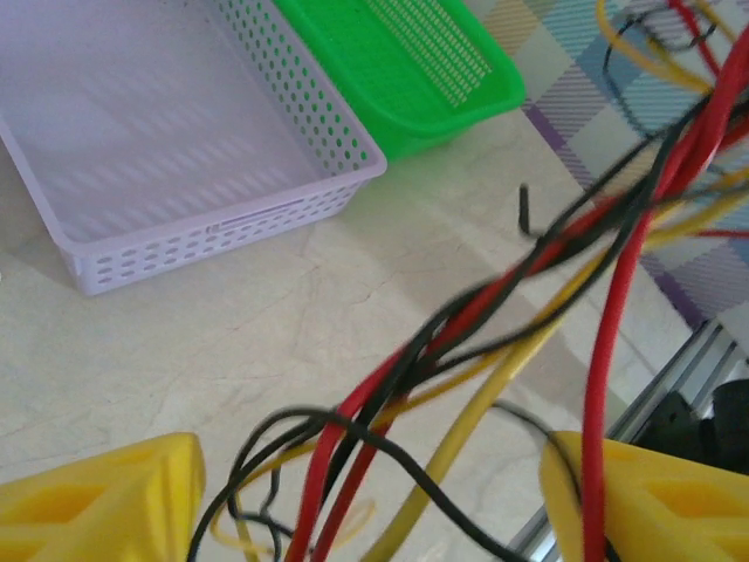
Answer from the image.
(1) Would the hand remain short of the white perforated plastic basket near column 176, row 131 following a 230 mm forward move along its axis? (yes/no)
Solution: yes
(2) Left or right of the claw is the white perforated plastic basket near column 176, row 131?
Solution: left
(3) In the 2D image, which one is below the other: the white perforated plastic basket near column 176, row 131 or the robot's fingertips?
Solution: the robot's fingertips
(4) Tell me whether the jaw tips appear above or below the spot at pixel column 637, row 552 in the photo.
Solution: above
